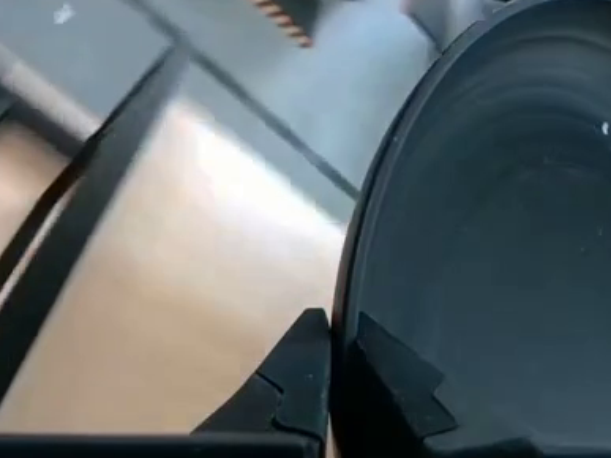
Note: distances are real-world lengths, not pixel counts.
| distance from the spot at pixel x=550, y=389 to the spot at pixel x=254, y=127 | 182.2 cm |
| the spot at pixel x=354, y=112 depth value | 246.5 cm |
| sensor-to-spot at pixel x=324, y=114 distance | 227.0 cm |
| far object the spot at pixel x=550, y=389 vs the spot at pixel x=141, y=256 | the spot at pixel x=141, y=256 |
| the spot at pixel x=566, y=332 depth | 15.4 cm |
